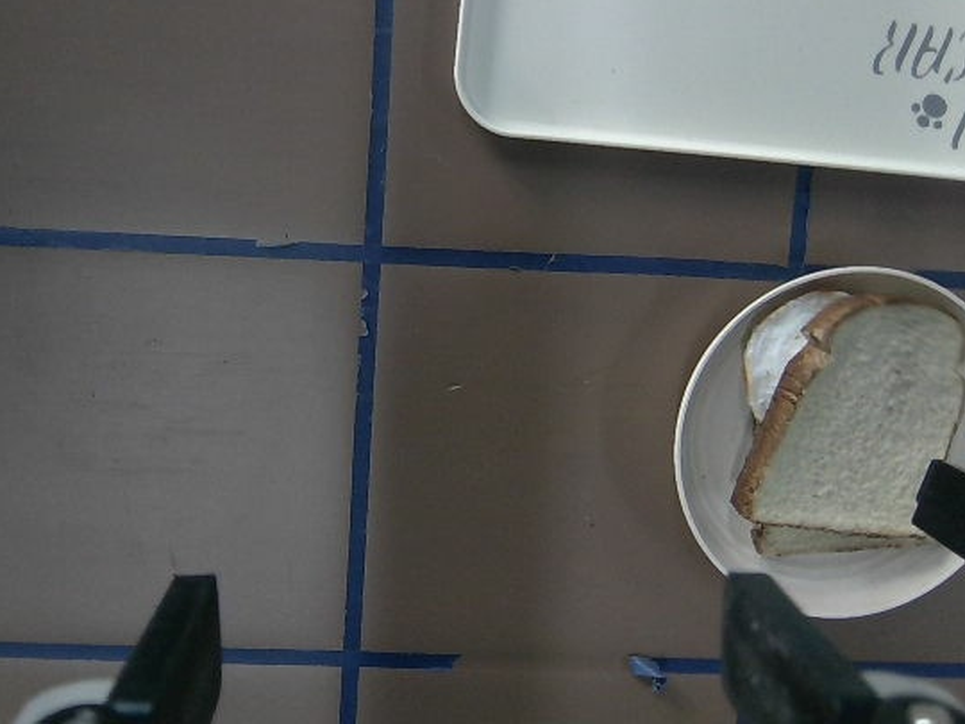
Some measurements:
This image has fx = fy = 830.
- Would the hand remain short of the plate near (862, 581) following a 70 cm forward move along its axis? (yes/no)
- No
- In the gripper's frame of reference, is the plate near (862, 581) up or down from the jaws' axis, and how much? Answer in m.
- It's 0.143 m down.
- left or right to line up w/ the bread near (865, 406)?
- Looks like right.
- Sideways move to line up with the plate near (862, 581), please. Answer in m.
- Around 0.258 m to the right.
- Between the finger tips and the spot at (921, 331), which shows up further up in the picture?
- In the picture, the spot at (921, 331) appears further up.
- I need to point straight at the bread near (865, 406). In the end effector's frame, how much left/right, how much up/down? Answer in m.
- Go 0.245 m to the right and 0.034 m down.
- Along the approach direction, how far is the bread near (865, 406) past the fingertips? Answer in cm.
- About 29.3 cm, forward only.
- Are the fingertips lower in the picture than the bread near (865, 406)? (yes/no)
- Yes.
